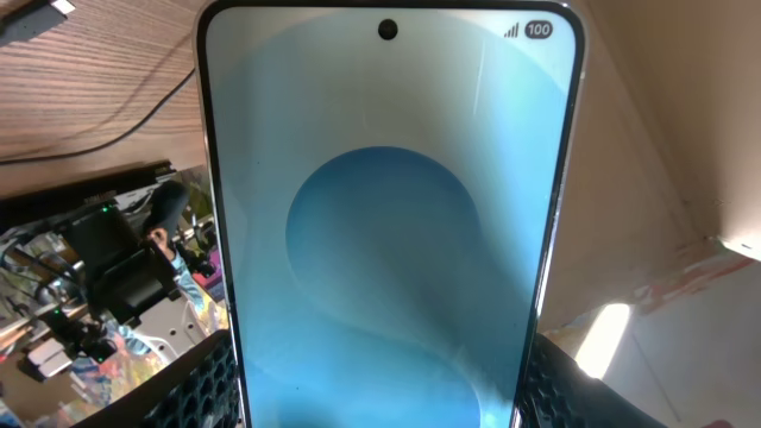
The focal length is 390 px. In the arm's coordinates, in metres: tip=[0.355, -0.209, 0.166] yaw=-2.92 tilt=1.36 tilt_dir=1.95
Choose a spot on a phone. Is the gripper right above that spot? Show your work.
Phone: pixel (389, 105)
Going straight down, the gripper lands at: (377, 351)
Gap right in the picture ≈ 0.035 m
Gap up in the picture ≈ 0.008 m
Picture right, in the arm's axes = (cos(yaw), sin(yaw)) = (cos(-2.92), sin(-2.92)) = (-0.976, -0.220)
Picture up, in the arm's axes = (-sin(yaw), cos(yaw)) = (0.220, -0.976)
Move = gap right · picture right + gap up · picture up = 0.035 · (-0.976, -0.220) + 0.008 · (0.220, -0.976) = (-0.032, -0.016) m
New position = tip + move = (0.355, -0.209) + (-0.032, -0.016) = (0.323, -0.225) m
Length of the move = √((-0.032)² + (-0.016)²) = 0.036 m
Lined up (within 0.02 m)? 0.036 ≥ 0.02, so no
